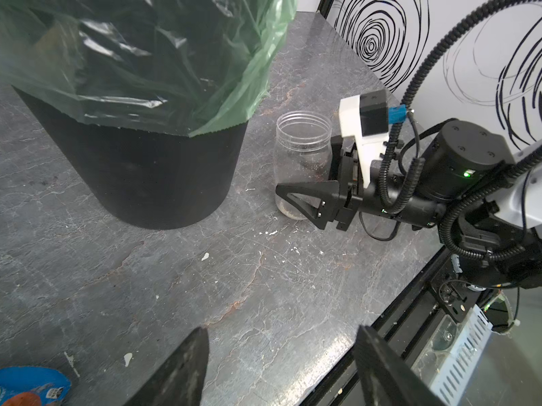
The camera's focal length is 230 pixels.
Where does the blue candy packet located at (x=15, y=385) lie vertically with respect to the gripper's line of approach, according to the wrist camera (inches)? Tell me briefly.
Offset is 4.6 inches down.
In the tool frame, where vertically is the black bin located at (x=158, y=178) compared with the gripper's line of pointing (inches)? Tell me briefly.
0.8 inches up relative to the gripper axis.
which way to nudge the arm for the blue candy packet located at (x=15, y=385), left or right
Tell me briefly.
The answer is left.
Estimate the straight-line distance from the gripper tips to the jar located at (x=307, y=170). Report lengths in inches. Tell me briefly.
About 9.2 inches straight-line.
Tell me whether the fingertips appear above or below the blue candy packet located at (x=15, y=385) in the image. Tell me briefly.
In the image, the fingertips are above the blue candy packet located at (x=15, y=385).
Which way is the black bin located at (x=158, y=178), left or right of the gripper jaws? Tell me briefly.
That's left.
